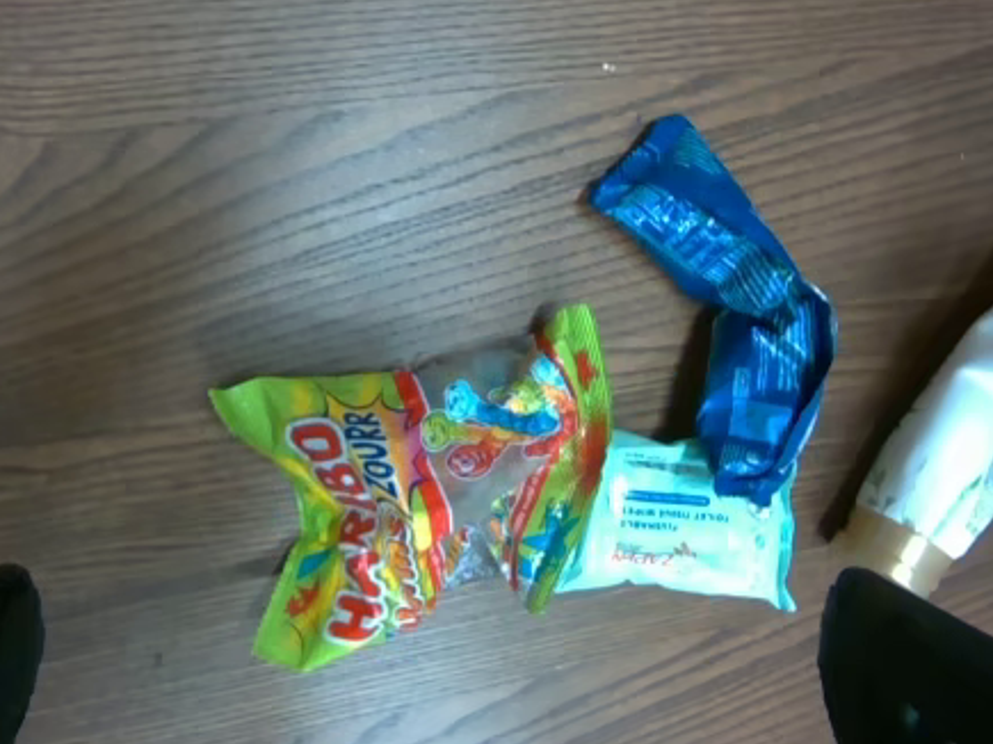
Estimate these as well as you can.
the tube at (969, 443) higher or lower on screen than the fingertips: higher
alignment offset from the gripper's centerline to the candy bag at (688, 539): right: 12 cm and down: 16 cm
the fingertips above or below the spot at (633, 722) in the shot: above
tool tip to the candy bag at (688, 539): 28 cm
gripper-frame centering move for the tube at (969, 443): right: 26 cm and down: 12 cm
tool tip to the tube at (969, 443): 36 cm
